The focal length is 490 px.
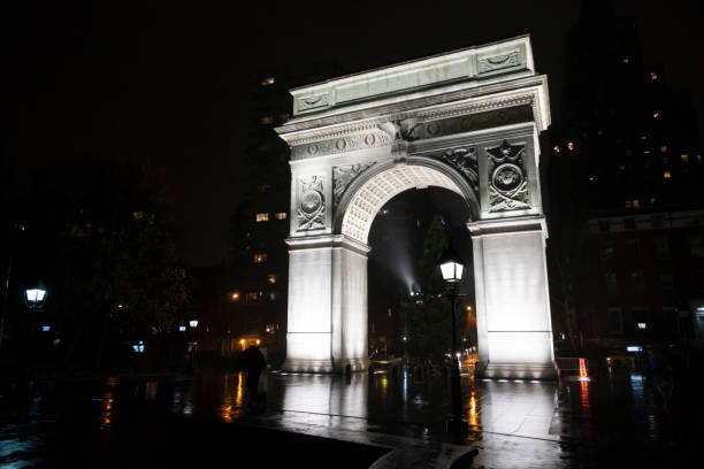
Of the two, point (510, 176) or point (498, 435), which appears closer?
point (498, 435)

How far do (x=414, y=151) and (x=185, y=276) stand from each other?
45.4 ft

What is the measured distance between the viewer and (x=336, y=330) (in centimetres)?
2264

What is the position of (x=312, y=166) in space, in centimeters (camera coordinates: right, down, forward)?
(-201, -347, 2484)

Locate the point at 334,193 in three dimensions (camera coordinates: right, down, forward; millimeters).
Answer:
(-877, -2008, 24094)

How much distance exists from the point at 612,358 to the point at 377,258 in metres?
44.4

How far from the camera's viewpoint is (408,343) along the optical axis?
30.6 meters

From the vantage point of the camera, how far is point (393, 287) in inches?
2729

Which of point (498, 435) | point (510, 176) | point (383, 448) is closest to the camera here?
point (383, 448)

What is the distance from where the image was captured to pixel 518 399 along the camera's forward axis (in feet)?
40.5

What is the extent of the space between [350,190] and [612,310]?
31521 millimetres

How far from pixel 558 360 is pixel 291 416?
2139 cm

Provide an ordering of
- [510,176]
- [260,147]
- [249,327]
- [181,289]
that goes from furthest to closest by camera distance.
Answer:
[260,147] > [249,327] > [181,289] > [510,176]

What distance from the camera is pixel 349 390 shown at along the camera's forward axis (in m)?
15.0

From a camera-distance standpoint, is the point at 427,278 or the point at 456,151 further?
the point at 427,278

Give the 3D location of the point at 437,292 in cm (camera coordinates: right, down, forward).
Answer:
(530, 360, 3033)

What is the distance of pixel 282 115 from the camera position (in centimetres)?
7419

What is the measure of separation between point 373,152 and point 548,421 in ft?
54.6

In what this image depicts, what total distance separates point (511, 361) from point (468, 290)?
4327 centimetres

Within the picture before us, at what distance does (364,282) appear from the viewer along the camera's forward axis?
26.0 metres

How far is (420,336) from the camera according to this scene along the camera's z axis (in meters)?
29.4

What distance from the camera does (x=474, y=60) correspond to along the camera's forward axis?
2259 centimetres

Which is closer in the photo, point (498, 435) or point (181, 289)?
point (498, 435)
